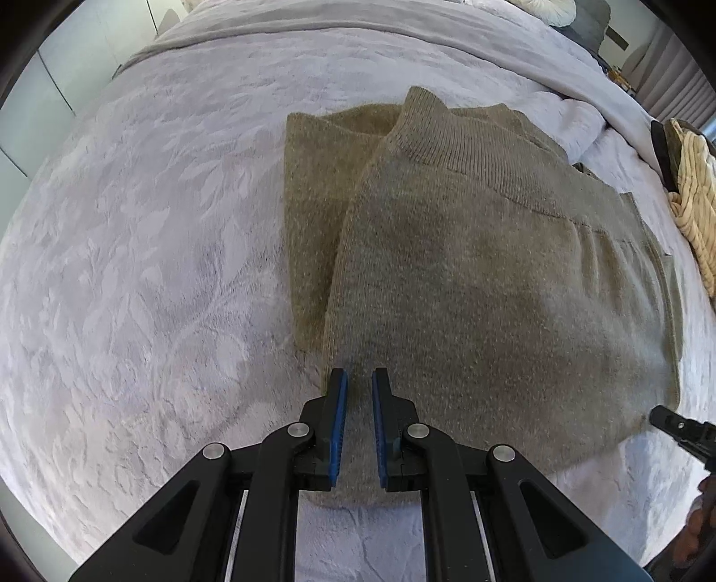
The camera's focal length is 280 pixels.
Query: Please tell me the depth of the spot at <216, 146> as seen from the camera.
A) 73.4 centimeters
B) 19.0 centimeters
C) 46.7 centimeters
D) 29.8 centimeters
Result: B
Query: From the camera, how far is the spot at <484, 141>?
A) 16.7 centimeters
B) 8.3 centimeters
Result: A
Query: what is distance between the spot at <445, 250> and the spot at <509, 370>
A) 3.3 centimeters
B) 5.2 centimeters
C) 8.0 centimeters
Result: C
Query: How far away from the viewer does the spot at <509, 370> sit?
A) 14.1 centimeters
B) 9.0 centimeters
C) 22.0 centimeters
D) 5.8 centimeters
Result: A
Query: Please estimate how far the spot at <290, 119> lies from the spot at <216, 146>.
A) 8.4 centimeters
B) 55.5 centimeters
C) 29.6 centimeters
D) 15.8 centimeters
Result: A
